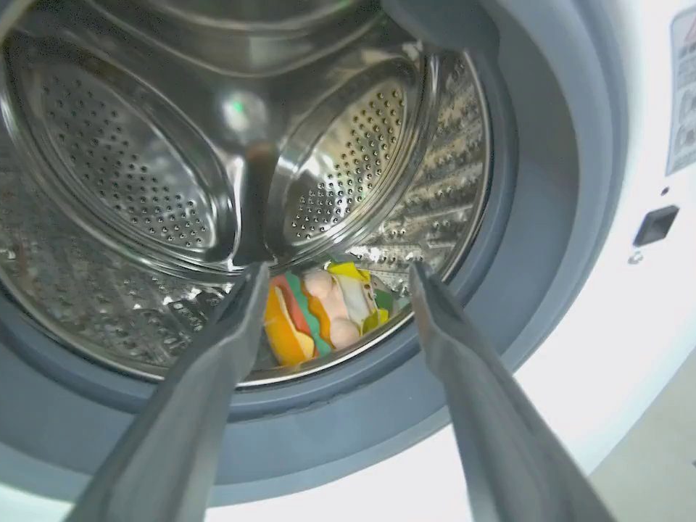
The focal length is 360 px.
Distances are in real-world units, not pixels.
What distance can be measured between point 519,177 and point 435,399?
163mm

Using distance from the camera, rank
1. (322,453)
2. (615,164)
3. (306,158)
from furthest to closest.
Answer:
(306,158) → (322,453) → (615,164)

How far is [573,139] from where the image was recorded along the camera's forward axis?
149mm

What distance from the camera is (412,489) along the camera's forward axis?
312mm

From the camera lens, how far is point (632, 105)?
0.486 feet

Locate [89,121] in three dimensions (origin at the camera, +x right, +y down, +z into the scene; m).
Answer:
(-0.298, -0.161, 0.394)

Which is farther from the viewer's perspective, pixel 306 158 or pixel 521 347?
pixel 306 158

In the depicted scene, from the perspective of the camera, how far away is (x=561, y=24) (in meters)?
0.12

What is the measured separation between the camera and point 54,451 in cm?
17.6

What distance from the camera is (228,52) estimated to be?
40.1cm

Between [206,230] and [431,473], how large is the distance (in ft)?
1.36

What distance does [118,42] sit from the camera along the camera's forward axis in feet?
1.20

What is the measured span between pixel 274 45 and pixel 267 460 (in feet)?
1.41

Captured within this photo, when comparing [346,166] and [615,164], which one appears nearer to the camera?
[615,164]

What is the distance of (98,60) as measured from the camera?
371 mm

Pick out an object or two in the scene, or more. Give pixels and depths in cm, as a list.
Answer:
- shiny perforated steel drum [125,167]: 43.7 cm
- plush toy [320,311]: 42.3 cm

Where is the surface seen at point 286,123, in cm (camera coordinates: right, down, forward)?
(-8.3, -18.5, 47.2)

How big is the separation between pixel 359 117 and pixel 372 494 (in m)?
0.44
